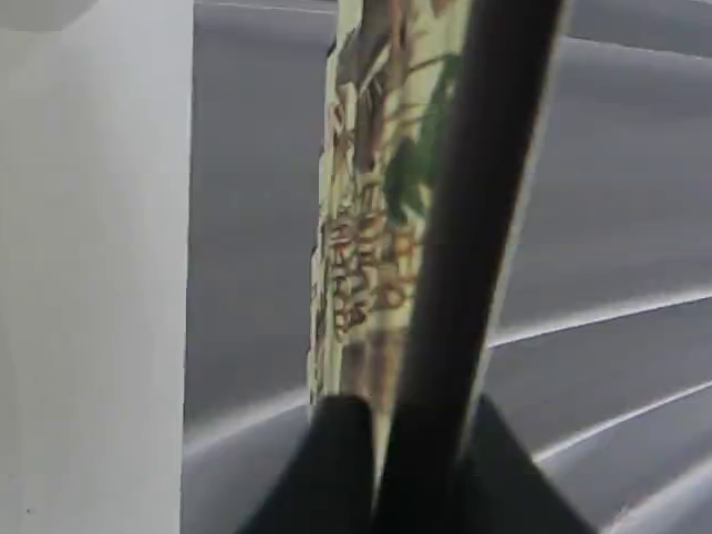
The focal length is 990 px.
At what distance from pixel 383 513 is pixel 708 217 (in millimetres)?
1305

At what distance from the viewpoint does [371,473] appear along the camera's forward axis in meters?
0.10

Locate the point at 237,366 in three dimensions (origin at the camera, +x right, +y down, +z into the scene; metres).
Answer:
(-0.180, 0.151, 1.535)

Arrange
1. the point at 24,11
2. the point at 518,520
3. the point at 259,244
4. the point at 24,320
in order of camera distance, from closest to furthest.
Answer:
the point at 518,520, the point at 24,11, the point at 24,320, the point at 259,244

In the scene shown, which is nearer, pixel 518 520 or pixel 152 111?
pixel 518 520

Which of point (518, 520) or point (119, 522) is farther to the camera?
point (119, 522)

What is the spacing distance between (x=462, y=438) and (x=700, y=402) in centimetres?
147.9

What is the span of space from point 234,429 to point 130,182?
1168 millimetres

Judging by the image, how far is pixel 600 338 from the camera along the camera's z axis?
143.9 centimetres

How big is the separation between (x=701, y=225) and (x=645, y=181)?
0.339 feet

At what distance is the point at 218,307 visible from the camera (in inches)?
58.17

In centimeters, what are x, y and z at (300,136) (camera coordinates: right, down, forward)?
(-7.3, -17.3, 131.9)

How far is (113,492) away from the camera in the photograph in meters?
0.55

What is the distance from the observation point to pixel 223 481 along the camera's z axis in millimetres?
1680

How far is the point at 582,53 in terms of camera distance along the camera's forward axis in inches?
47.71

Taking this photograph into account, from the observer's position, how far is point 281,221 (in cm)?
139.1

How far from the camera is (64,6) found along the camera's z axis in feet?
1.05

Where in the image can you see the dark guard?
[465, 222]
